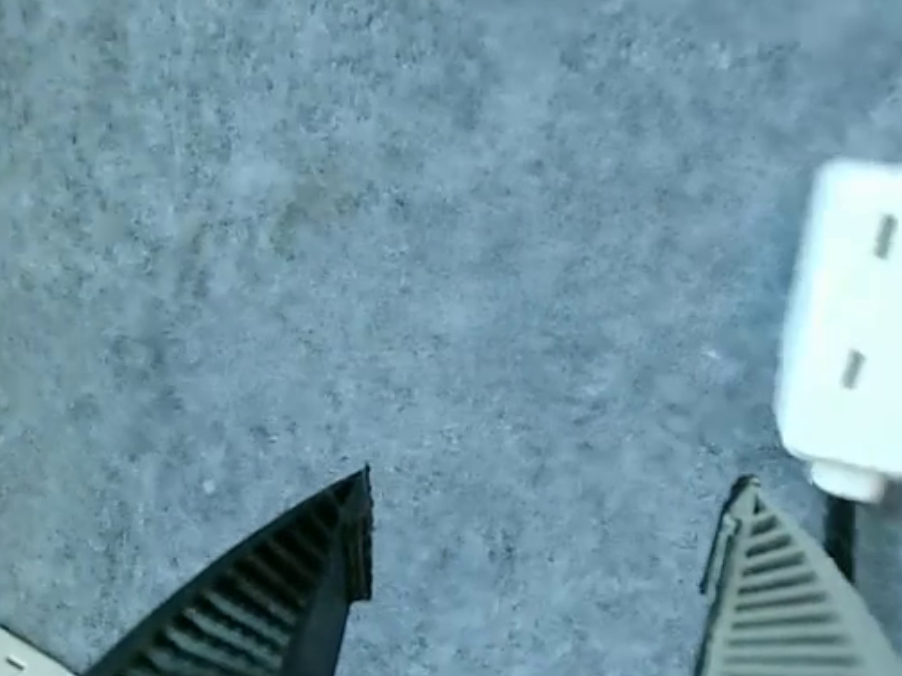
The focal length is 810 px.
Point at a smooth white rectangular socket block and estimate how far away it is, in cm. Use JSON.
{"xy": [883, 348], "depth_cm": 13.6}
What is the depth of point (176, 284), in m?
0.205
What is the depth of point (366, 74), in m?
0.171
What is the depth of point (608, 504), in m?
0.182
